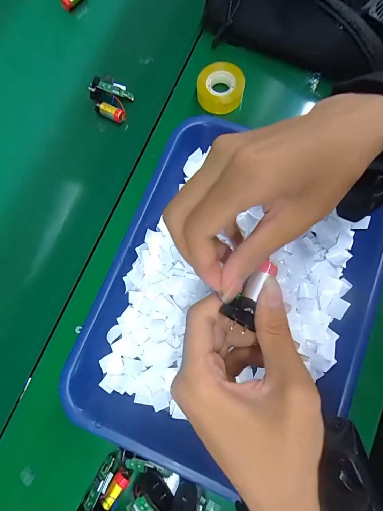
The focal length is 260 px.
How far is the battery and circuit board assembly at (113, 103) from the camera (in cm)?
32.5
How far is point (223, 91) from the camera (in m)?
0.31
